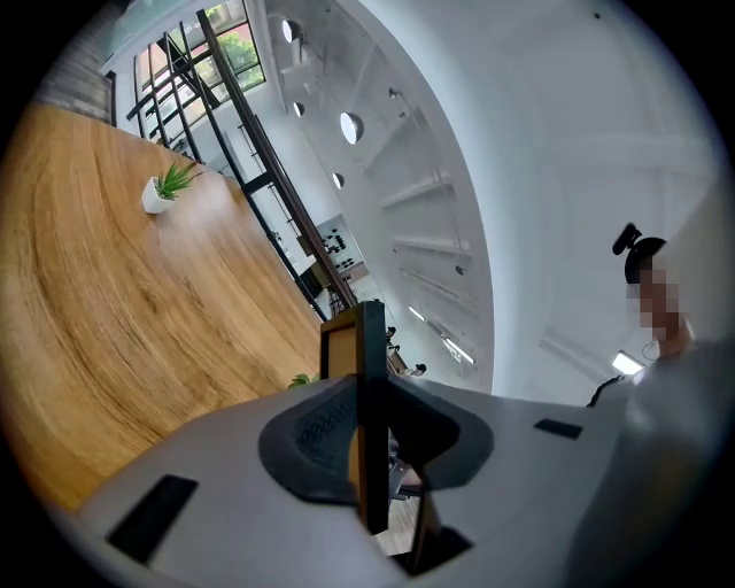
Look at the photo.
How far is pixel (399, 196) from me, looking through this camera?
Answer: Its depth is about 14.4 feet.
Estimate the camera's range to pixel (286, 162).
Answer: Maybe 14.5 feet.
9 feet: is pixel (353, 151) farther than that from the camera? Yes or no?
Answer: Yes
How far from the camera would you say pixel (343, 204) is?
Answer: Close to 17.5 feet.
